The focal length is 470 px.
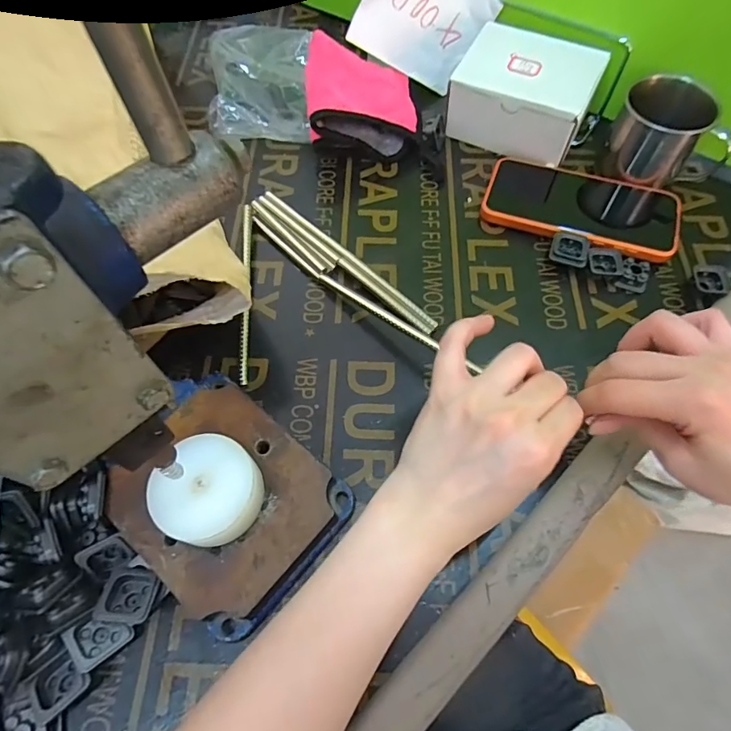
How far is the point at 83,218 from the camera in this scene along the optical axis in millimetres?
131

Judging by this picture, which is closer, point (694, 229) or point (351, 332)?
point (351, 332)

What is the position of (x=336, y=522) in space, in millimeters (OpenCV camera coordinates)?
(-19, 102, 304)

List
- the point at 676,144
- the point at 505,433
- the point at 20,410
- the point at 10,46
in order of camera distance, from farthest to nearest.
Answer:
the point at 676,144 > the point at 10,46 > the point at 505,433 > the point at 20,410

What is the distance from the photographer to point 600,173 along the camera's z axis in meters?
0.450

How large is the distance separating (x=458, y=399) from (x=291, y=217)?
0.818 feet

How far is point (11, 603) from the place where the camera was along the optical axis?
279 millimetres

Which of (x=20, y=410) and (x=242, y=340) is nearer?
(x=20, y=410)

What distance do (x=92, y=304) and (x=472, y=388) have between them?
0.604 ft

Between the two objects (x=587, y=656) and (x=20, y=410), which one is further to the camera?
(x=587, y=656)

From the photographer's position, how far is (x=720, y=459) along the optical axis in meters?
0.236

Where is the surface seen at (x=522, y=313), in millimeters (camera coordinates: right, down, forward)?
(129, -43, 387)

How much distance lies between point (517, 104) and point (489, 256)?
0.135 m

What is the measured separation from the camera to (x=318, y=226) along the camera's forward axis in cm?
42.5

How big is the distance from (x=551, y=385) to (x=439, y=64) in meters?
0.393

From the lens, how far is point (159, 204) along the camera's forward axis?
0.146 meters

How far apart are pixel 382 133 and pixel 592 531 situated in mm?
690

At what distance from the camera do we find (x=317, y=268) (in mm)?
393

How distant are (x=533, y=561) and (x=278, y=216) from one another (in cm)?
33.5

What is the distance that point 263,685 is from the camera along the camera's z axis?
0.711 ft

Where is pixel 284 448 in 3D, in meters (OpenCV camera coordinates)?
(-0.052, 0.054, 0.303)

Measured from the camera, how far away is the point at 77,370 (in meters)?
0.132

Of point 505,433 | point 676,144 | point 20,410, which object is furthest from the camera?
point 676,144
